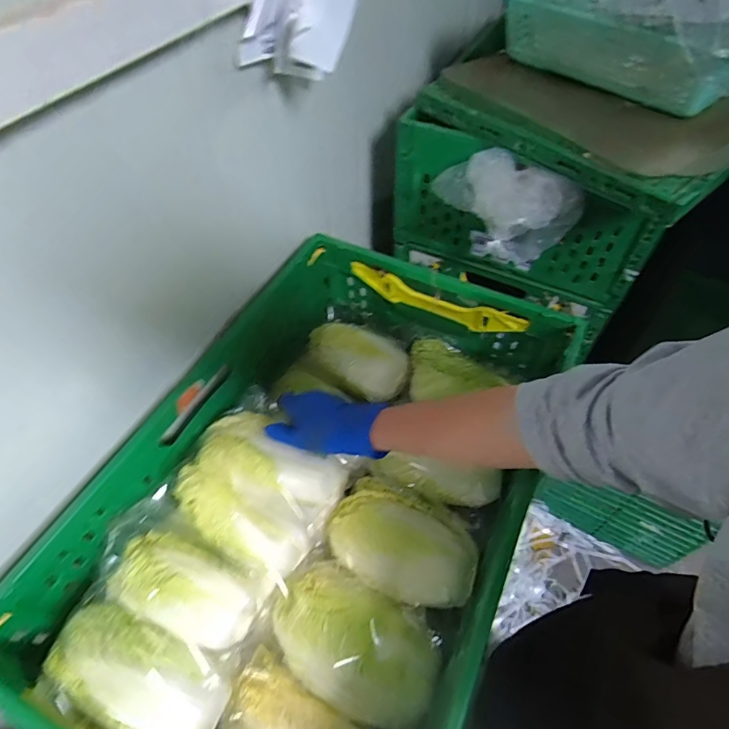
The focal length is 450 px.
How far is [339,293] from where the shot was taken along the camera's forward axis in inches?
30.73

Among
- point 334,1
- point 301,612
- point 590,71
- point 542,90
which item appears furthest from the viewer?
point 542,90

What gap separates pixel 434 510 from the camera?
0.591 m

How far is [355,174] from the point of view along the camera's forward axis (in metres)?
0.773

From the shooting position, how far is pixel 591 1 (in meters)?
0.606

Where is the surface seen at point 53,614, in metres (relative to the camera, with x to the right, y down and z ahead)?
(-0.321, 0.259, 0.474)

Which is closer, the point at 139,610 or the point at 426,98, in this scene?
the point at 139,610

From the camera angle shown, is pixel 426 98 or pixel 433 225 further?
pixel 433 225

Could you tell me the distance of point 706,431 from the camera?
0.213 m

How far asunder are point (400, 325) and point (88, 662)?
1.861 ft

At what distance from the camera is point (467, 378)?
0.683 metres

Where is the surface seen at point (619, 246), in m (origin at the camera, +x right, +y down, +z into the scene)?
(0.390, -0.180, 0.678)

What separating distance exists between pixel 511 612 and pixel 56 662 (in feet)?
3.897

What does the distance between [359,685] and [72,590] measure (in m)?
0.319

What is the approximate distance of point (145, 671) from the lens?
391mm

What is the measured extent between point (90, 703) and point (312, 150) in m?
0.653

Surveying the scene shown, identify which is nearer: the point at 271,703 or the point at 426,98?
the point at 271,703

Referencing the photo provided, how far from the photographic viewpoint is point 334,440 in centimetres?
49.9

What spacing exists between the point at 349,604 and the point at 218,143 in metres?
0.517

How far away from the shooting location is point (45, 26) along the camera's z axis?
29.8 cm

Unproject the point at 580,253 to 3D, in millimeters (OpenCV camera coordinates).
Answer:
(355, -182, 732)

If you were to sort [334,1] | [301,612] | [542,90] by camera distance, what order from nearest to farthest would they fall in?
[334,1] → [301,612] → [542,90]

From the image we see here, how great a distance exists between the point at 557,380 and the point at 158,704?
17.34 inches
